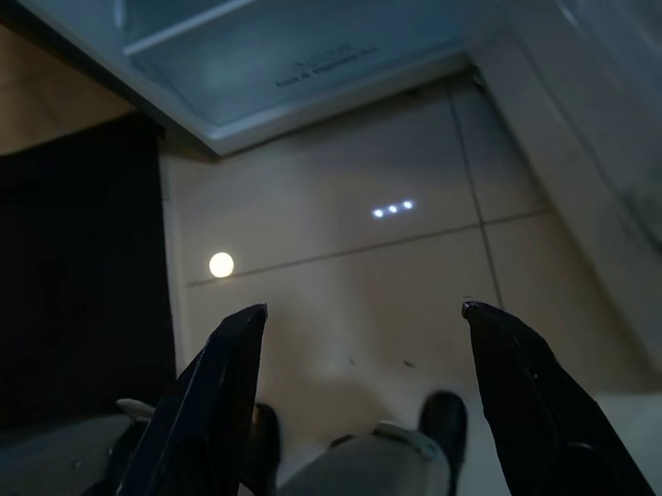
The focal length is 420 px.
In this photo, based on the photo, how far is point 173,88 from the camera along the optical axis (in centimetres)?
63.1

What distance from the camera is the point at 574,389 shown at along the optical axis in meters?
0.077

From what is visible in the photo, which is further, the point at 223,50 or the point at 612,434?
the point at 223,50

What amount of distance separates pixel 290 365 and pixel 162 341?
262 mm

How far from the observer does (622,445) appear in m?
0.066

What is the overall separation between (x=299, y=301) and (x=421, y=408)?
0.867 feet

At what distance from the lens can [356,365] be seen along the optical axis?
2.241 feet

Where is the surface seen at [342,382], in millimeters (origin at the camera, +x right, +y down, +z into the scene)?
(18, 233, 683)

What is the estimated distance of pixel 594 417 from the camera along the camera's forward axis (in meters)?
0.069

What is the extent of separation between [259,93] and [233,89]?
45 mm

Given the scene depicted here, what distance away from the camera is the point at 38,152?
3.121 feet

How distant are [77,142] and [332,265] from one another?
0.656 meters

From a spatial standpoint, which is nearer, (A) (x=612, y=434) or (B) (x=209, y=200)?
(A) (x=612, y=434)

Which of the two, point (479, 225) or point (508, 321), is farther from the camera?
point (479, 225)

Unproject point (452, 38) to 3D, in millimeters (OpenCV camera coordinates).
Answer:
(189, -315, 655)

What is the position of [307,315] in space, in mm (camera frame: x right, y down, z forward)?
(-42, 130, 726)

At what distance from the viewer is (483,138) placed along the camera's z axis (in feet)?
2.290

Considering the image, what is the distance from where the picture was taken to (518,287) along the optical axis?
0.639m

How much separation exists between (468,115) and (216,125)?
44.0cm

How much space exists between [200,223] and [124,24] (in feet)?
1.233

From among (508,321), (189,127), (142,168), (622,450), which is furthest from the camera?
(142,168)

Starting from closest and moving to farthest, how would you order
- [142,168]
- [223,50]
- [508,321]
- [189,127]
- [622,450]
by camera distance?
[622,450]
[508,321]
[223,50]
[189,127]
[142,168]

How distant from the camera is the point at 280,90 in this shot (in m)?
0.695
